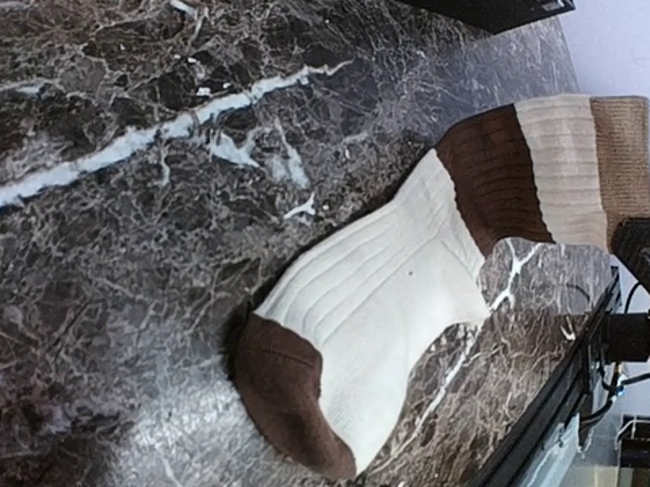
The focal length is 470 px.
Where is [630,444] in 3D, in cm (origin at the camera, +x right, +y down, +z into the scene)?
(56.4, 35.4, 66.8)

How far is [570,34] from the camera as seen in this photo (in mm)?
650

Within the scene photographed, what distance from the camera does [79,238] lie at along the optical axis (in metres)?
0.113

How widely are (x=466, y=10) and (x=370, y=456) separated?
0.278m

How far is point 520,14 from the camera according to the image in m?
0.303

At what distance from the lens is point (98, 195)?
118 millimetres

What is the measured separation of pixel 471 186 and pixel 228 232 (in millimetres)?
134

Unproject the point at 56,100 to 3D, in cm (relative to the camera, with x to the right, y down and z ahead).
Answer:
(-7.4, -4.1, 11.0)

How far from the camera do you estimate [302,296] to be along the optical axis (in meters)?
0.161

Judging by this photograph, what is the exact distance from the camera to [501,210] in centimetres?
22.0

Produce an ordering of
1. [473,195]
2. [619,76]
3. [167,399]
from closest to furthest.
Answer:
[167,399]
[473,195]
[619,76]

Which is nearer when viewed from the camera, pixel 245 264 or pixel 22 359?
pixel 22 359

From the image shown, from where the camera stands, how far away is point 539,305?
1.153 feet

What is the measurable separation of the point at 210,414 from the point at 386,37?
200 millimetres

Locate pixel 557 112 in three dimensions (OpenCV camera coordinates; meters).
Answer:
(0.105, -0.060, 0.188)

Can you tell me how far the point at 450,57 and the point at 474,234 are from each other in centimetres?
12.3

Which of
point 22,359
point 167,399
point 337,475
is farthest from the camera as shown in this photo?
point 337,475

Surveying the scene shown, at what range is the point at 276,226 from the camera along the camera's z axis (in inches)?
6.42

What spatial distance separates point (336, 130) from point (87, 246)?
0.114m

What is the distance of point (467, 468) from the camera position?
25.0cm

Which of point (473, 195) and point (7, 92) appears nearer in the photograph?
point (7, 92)

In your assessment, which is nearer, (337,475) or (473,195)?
(337,475)

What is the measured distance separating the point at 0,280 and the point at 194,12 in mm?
109
